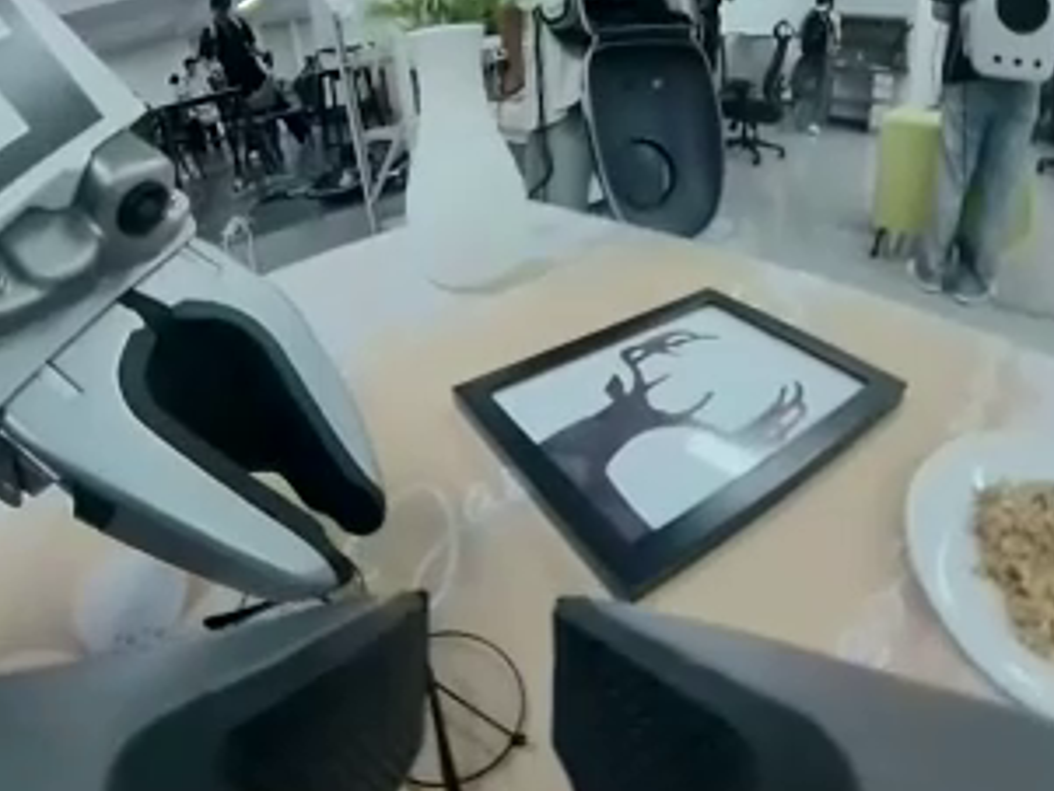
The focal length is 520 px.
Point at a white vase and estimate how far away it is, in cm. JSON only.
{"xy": [463, 187], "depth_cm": 39.7}
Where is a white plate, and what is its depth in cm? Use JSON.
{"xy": [947, 586], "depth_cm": 15.2}
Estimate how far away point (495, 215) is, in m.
0.408
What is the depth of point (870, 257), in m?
2.232
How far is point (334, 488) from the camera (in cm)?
16.0
